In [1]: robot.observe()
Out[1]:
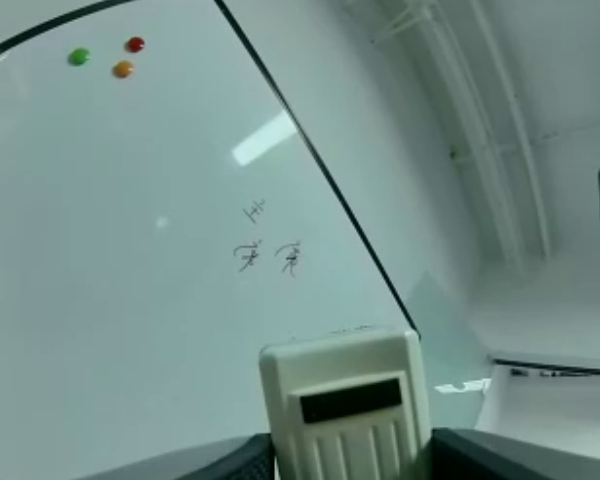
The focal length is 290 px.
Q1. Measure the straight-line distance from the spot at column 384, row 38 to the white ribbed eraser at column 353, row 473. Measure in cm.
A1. 221 cm or so.

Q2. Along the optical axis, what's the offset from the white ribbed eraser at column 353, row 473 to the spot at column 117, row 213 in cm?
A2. It's 38 cm deeper.

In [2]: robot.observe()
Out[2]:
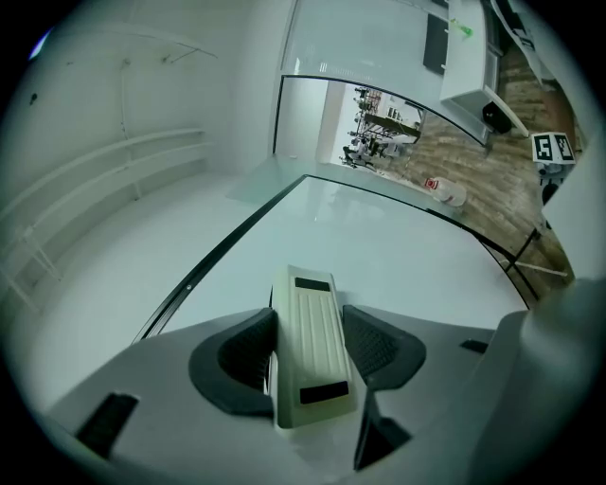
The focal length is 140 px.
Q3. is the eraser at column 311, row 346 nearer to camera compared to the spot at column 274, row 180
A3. yes

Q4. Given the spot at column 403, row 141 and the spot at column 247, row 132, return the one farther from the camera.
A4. The spot at column 403, row 141 is deeper.

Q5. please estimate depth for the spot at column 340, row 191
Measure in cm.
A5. Looks like 47 cm.

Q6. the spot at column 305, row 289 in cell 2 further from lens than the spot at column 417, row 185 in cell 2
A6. no

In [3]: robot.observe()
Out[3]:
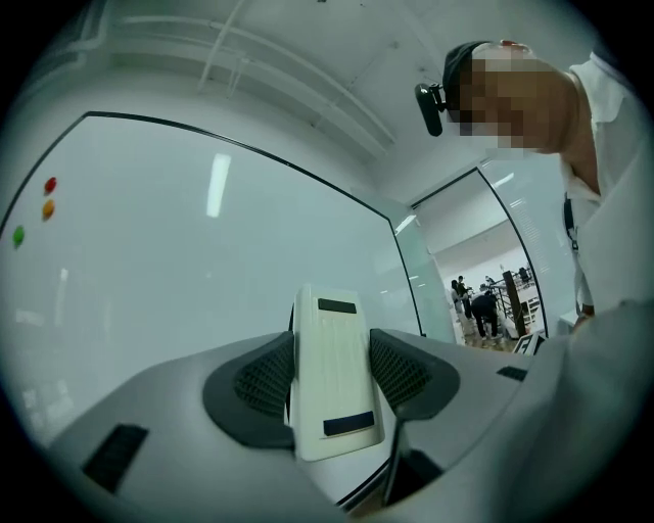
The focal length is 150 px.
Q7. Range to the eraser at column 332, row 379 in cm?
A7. I'd say 8 cm.

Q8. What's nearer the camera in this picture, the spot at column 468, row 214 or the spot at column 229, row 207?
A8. The spot at column 229, row 207 is closer.

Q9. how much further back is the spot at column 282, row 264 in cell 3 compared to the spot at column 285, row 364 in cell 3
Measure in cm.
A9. 21 cm behind.

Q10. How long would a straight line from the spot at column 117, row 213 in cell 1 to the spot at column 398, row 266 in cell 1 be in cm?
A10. Around 136 cm.

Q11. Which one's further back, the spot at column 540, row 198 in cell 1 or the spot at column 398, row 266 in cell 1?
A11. That would be the spot at column 540, row 198 in cell 1.

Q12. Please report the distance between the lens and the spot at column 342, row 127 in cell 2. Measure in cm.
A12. 280 cm, roughly.

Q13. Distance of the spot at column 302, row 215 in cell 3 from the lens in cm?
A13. 37 cm, roughly.

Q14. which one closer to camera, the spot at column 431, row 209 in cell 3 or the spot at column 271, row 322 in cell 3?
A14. The spot at column 271, row 322 in cell 3, I think.

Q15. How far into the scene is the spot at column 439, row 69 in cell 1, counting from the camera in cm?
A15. It's roughly 180 cm from the lens.

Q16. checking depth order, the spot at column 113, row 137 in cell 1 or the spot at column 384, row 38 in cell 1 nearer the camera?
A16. The spot at column 113, row 137 in cell 1, it seems.

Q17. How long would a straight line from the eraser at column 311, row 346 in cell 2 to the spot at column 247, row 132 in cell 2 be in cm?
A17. It's about 198 cm.

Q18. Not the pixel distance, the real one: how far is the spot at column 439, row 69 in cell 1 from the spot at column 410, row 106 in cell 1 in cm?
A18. Roughly 35 cm.

